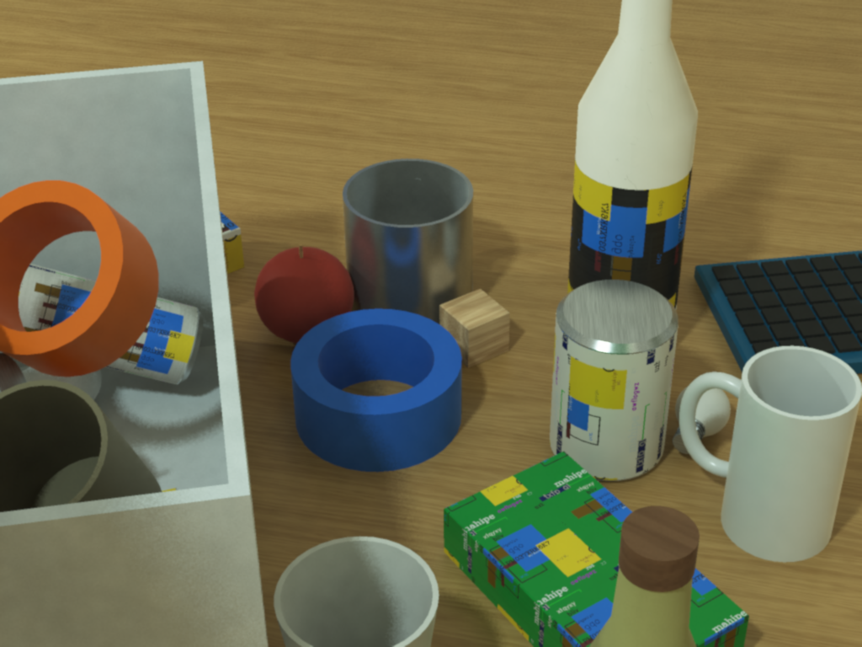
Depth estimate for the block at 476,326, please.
1.000 m

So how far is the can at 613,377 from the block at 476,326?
0.155 m

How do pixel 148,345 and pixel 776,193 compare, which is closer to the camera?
pixel 148,345

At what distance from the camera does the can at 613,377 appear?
0.869 m

